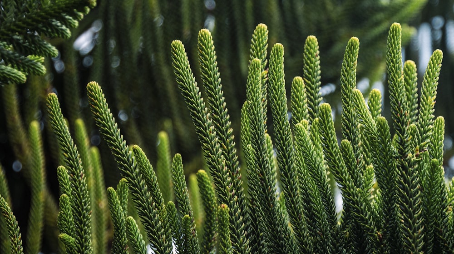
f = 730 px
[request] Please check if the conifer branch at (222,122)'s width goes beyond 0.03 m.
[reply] nope
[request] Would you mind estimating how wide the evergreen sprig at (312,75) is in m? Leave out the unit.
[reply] 0.014
